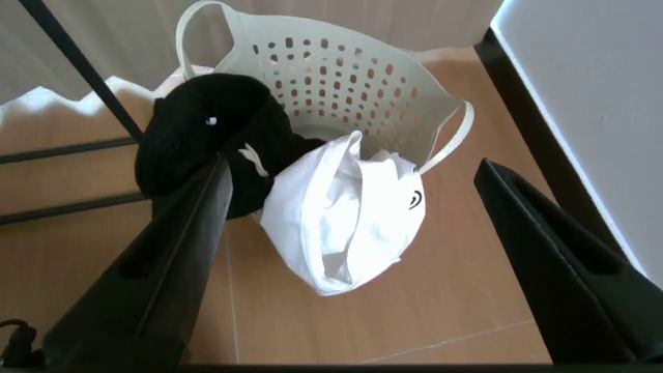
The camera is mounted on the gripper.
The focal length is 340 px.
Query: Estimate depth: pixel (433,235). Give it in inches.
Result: 31.2 inches.
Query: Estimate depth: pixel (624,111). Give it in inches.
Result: 26.5 inches.
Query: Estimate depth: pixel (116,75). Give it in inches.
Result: 34.5 inches.
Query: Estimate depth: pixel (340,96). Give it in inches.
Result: 29.7 inches.
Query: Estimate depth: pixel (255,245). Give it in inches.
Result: 29.5 inches.
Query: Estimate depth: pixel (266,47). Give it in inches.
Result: 25.1 inches.
